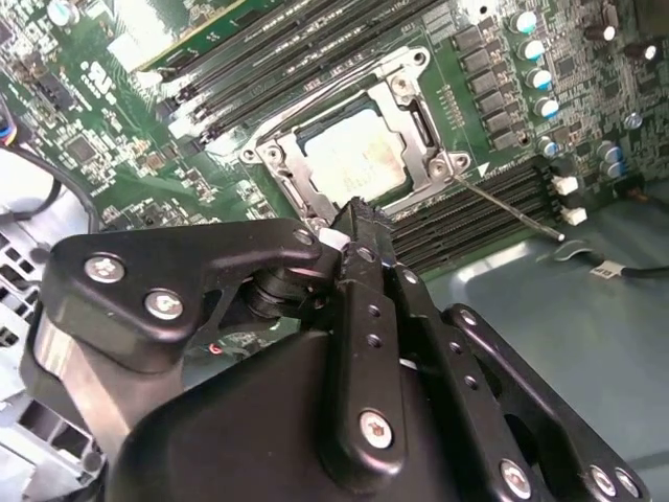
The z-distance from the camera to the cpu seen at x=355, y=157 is 20.4 centimeters.
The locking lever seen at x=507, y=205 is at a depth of 22.4 centimeters.
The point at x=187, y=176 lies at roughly 21.8 centimeters from the camera.
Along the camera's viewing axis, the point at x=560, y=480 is 8.1 centimeters out.
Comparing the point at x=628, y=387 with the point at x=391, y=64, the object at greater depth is the point at x=391, y=64.
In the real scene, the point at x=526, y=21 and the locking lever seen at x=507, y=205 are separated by 9.0 centimeters, point to point.
